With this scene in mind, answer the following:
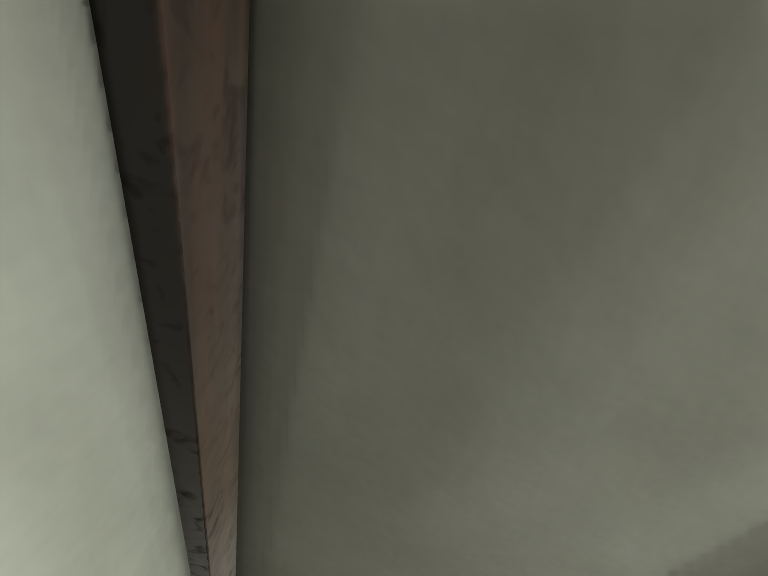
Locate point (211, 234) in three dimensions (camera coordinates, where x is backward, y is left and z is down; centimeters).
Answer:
(-29.9, 11.7, -3.6)

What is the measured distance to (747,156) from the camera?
0.913 ft

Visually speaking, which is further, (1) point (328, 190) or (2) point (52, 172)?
(1) point (328, 190)

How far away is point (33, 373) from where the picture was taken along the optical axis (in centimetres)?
20.7

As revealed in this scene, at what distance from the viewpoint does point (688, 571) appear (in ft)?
2.111

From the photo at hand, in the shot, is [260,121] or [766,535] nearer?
[260,121]

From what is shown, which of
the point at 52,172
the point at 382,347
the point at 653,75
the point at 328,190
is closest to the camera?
the point at 52,172

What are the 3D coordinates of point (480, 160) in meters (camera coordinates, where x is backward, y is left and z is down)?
(-0.303, -0.066, -0.088)

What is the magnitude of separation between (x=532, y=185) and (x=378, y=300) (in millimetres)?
162

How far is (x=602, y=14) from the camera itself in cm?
24.3

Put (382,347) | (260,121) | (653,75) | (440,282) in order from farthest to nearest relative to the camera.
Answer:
(382,347) > (440,282) > (260,121) > (653,75)

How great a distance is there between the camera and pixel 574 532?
616mm

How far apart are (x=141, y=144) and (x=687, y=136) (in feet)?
1.039

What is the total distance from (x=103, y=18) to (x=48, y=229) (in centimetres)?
9.3

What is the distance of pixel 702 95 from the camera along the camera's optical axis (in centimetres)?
26.1

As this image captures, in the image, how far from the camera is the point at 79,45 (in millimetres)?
183

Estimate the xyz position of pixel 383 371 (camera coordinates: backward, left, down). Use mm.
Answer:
(-456, 1, 86)

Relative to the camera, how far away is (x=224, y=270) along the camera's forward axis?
1.133 feet

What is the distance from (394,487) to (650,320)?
0.401 m

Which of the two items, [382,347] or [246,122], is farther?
[382,347]

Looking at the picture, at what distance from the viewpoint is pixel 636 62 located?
10.03 inches

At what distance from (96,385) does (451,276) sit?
0.854ft

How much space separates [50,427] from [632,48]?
380 mm
